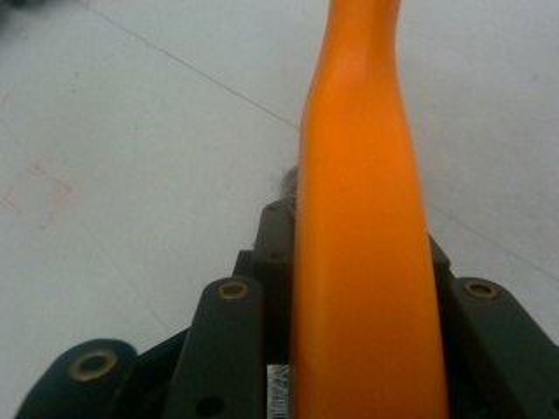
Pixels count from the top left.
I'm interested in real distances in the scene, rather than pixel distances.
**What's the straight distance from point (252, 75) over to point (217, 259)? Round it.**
9 centimeters

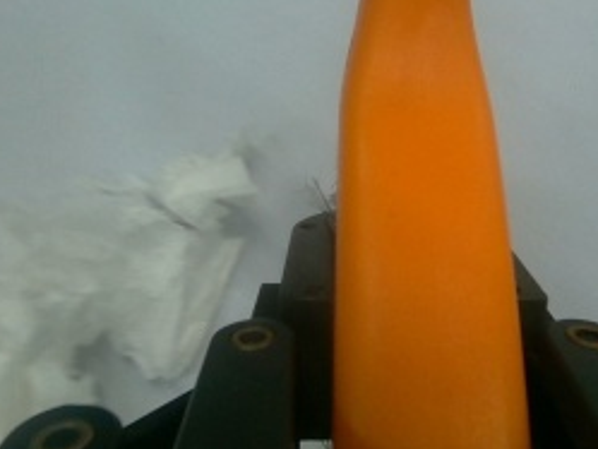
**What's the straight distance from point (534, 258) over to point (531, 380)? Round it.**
10 centimeters

